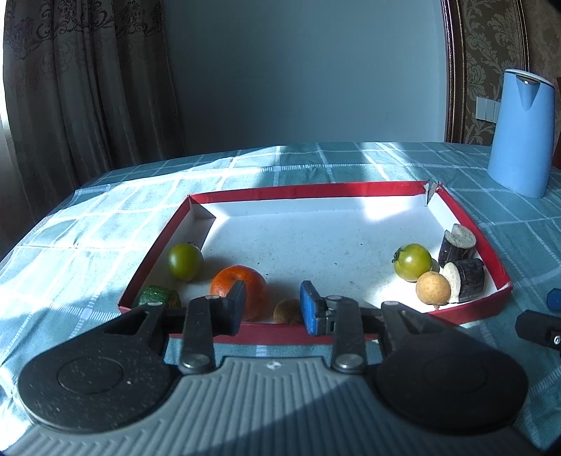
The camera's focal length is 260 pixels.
From the image, the width of the green tomato @ 185,261 is estimated at 32 mm.
Between the tan round fruit @ 433,288 and the red tray @ 316,191, the lens is nearest to the tan round fruit.
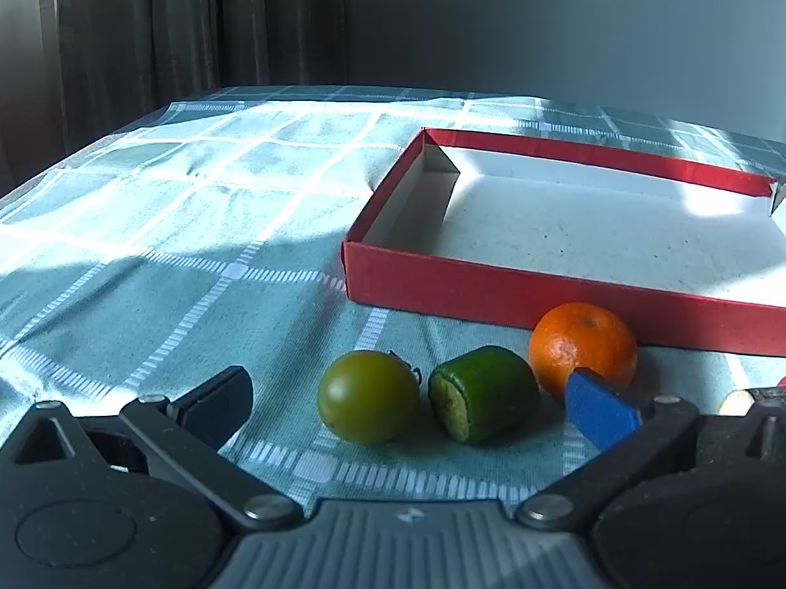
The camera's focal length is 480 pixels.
Between the orange mandarin @ 583,349 and the shallow red tray @ 583,292, the lens is nearest to the orange mandarin.
